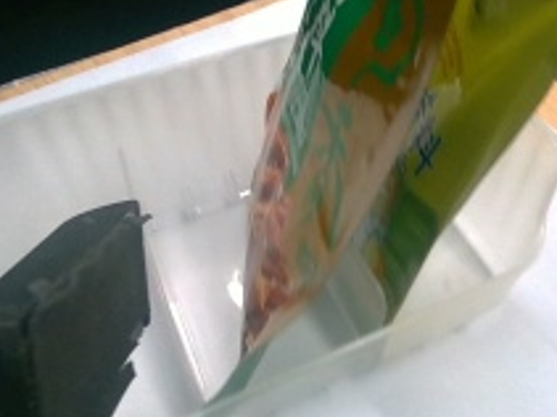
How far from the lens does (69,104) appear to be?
0.27 metres

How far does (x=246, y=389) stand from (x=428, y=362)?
97mm

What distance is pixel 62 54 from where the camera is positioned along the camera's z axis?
1.30 m

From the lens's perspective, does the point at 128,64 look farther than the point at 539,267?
Yes

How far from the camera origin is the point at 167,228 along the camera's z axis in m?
0.33

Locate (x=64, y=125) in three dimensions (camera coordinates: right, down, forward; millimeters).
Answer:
(-97, -38, 270)

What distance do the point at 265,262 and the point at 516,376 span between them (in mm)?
139

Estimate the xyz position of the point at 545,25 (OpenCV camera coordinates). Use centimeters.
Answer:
(6.4, -4.4, 13.3)

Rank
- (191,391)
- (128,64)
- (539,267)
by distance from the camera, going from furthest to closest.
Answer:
1. (128,64)
2. (539,267)
3. (191,391)

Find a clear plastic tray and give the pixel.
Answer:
[30, 164]

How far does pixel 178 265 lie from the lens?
31.2 centimetres

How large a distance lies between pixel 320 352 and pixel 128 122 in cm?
14.4

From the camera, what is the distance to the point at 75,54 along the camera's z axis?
132.2 cm

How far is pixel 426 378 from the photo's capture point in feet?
0.86

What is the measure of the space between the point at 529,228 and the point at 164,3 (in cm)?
125.2

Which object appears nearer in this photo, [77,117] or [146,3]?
[77,117]

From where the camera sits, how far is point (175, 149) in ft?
0.99

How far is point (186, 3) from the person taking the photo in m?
1.38
